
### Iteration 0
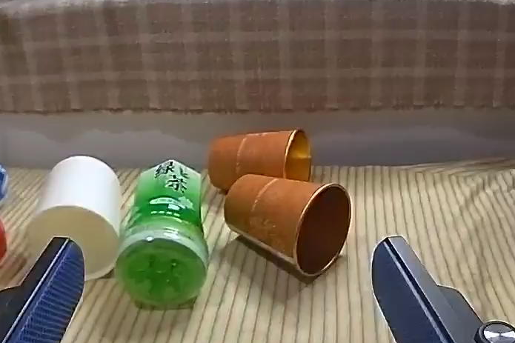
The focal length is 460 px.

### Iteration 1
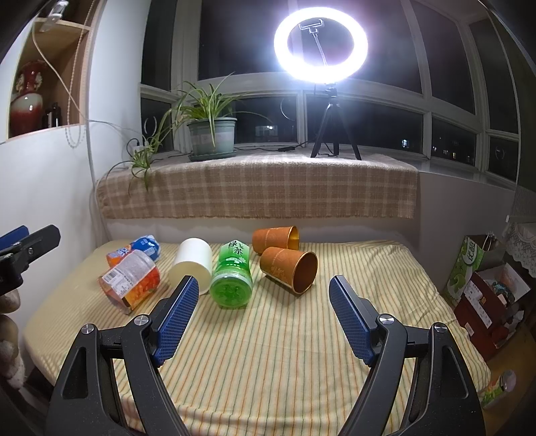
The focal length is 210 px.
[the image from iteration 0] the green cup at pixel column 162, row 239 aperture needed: 6 cm
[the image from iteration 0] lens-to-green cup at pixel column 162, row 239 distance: 29 cm
